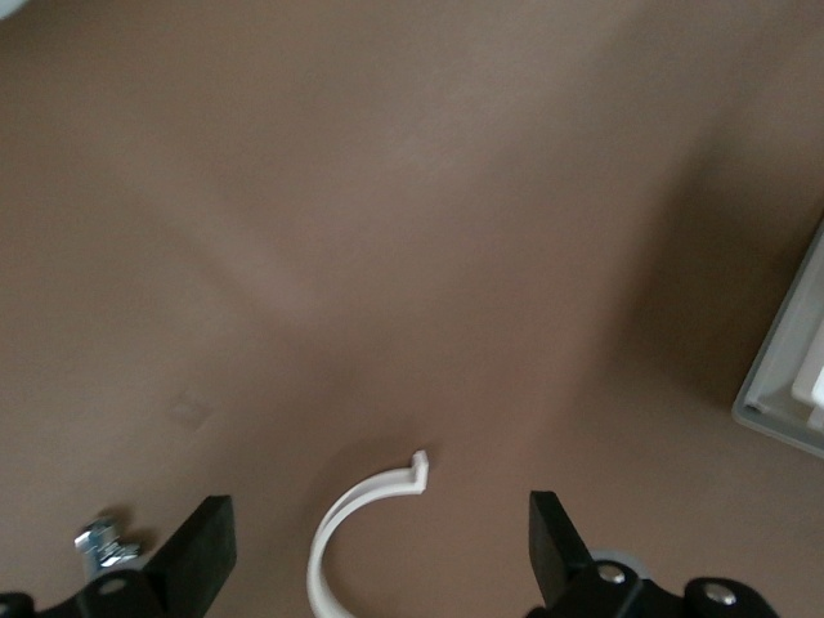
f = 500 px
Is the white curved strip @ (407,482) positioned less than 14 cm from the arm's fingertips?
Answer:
nope
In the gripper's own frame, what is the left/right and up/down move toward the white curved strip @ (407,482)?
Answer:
right 0.3 cm; down 10.1 cm
